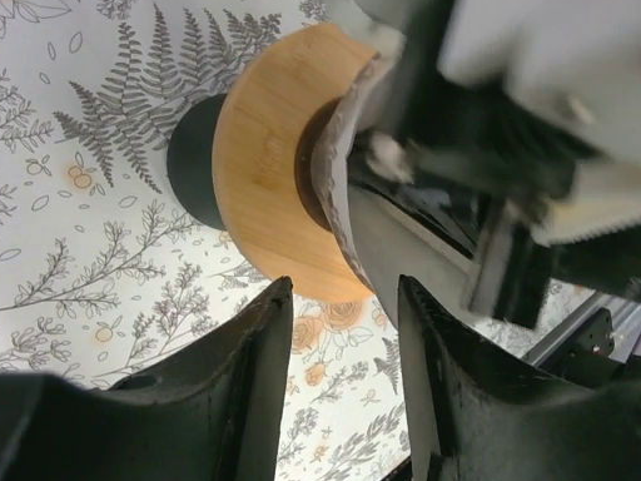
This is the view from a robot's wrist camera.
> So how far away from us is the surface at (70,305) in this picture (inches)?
Around 11.6in.
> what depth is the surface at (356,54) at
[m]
Close to 0.200m.
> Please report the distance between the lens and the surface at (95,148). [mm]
The camera is 288mm from the surface at (95,148).
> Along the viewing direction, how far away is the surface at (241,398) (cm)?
8.1cm from the camera.
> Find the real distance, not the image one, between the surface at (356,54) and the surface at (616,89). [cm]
approx 17.1cm
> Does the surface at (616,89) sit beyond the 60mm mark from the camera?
no
